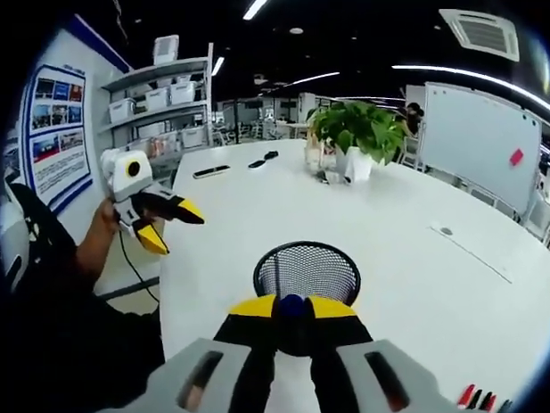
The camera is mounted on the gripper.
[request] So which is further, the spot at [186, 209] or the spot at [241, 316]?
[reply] Looking at the spot at [186, 209] and the spot at [241, 316], the one further back is the spot at [186, 209].
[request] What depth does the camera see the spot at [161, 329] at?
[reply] Measured from the camera, the spot at [161, 329] is 17.7 centimetres away.
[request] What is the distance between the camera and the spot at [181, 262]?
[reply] The distance from the camera to the spot at [181, 262] comes out to 30.0 centimetres.
